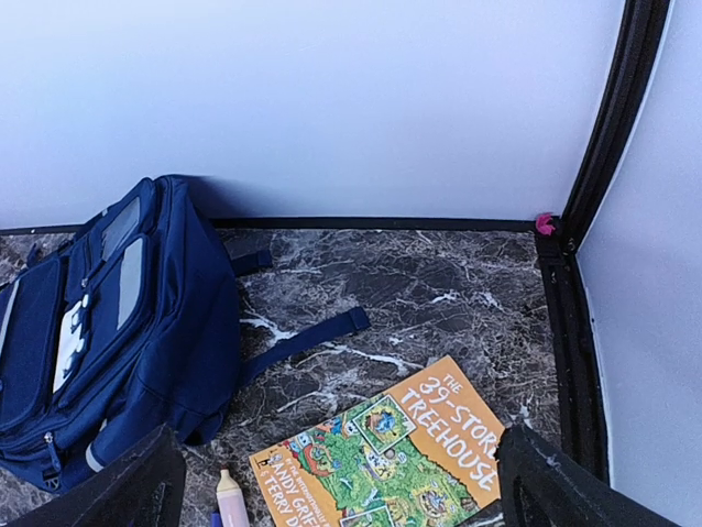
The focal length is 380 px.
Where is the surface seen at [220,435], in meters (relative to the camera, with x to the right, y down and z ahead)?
(-0.123, 0.164, 0.319)

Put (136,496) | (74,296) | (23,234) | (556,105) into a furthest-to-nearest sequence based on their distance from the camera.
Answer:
(23,234)
(74,296)
(556,105)
(136,496)

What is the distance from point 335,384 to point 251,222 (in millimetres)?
248

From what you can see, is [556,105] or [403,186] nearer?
[556,105]

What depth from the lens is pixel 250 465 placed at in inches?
11.80

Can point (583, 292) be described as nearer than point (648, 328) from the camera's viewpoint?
No

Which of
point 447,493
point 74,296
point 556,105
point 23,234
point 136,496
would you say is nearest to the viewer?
point 136,496

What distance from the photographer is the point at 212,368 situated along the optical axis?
30.8 cm

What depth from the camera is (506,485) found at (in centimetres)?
9.0

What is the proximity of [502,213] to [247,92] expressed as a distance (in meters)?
0.33

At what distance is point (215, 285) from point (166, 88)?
0.743ft

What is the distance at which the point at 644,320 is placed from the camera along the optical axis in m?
0.28

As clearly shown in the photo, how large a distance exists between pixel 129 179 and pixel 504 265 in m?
0.50

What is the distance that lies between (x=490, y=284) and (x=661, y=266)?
0.599ft

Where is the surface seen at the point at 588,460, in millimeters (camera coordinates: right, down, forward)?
(216, 178, 264)

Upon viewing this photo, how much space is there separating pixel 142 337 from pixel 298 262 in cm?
21.0

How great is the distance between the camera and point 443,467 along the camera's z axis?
259 mm

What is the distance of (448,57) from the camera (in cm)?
30.3

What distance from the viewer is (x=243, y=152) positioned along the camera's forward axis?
1.359 ft

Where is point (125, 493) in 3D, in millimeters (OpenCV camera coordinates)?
(-50, 52, 63)

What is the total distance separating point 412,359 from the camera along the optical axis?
0.35 meters

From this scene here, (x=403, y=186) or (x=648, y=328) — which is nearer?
(x=648, y=328)

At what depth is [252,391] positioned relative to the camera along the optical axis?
1.130ft
